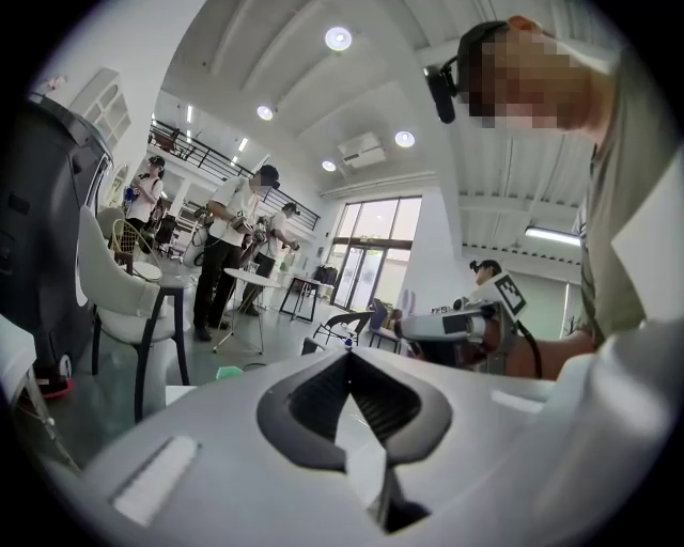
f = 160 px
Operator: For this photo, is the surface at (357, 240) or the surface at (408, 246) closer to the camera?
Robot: The surface at (408, 246)
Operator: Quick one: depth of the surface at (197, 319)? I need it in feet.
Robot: About 3.6 ft
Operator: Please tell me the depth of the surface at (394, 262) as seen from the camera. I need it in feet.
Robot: About 15.5 ft
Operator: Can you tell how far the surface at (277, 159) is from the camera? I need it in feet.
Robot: About 16.4 ft
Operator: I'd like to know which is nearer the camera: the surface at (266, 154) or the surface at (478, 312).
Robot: The surface at (478, 312)
